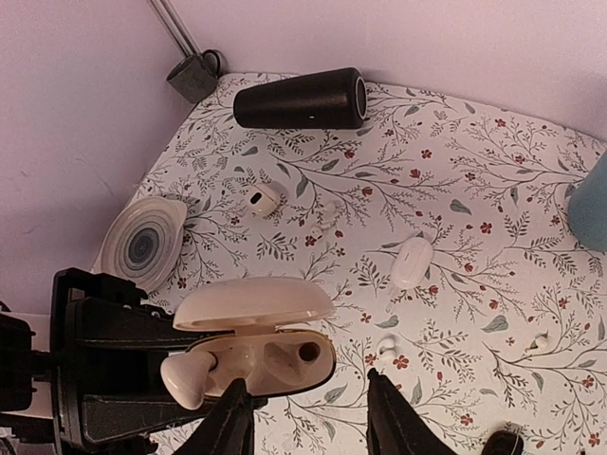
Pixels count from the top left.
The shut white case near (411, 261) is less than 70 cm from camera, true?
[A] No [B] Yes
[B]
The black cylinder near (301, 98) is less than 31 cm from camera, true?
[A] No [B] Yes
[A]
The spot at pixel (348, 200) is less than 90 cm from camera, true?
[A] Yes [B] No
[A]
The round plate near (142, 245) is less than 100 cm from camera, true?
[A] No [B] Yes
[B]
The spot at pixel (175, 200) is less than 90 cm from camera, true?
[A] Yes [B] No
[A]
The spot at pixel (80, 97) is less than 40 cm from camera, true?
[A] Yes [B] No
[B]
